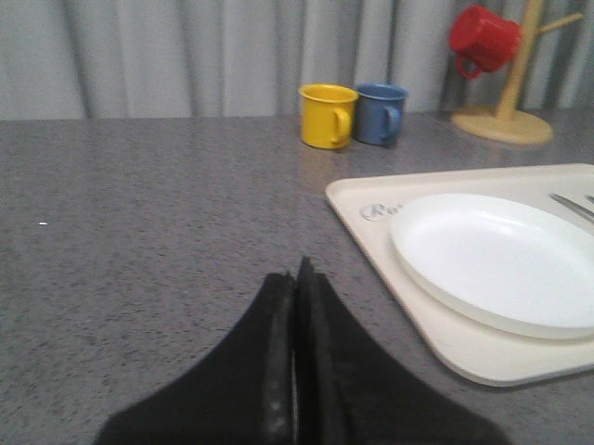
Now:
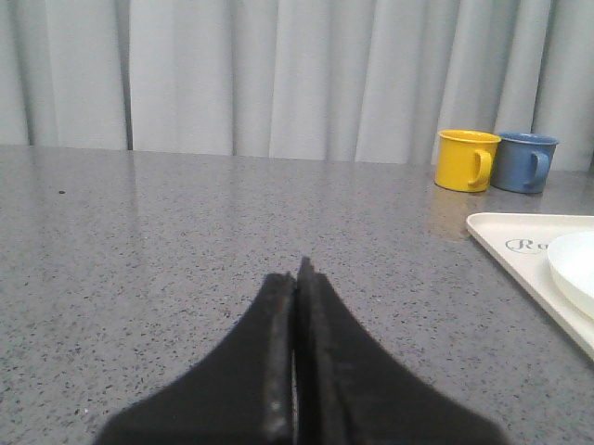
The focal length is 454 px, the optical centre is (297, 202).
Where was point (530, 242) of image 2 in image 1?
[381, 206]
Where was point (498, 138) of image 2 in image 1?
[355, 94]
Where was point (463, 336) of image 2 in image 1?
hidden
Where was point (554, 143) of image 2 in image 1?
[402, 96]
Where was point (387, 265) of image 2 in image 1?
[253, 254]
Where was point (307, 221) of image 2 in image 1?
[173, 207]
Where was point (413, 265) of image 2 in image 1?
[277, 250]
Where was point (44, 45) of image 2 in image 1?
out of view
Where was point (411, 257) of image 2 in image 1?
[276, 239]
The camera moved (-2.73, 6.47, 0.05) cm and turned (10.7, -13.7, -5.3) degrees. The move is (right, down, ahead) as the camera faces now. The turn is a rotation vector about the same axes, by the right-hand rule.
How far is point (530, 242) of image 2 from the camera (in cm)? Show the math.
In image 1: (381, 206)
Lens distortion: small
With the camera's turn undone = (381, 206) rotated by (-10.7, 13.7, 5.3) degrees = (499, 310)
Parallax in y = 310 - 242 = 68 px
Pixels from centre = 310 - 202 = 108 px
Depth = (focal length · move down - pixels from centre · move ahead) / parallax = (454 · 6.47 - 108 · 0.05) / 68 = (2937.38 - 5.4) / 68 = 2931.98 / 68 = 43.1 cm
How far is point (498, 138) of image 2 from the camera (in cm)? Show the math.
In image 1: (355, 94)
Lens distortion: small
With the camera's turn undone = (355, 94) rotated by (-10.7, 13.7, 5.3) degrees = (475, 188)
Parallax in y = 188 - 138 = 50 px
Pixels from centre = 188 - 202 = -14 px
Depth = (focal length · move down - pixels from centre · move ahead) / parallax = (454 · 6.47 - (-14) · 0.05) / 50 = (2937.38 - (-0.7)) / 50 = 2938.08 / 50 = 58.8 cm
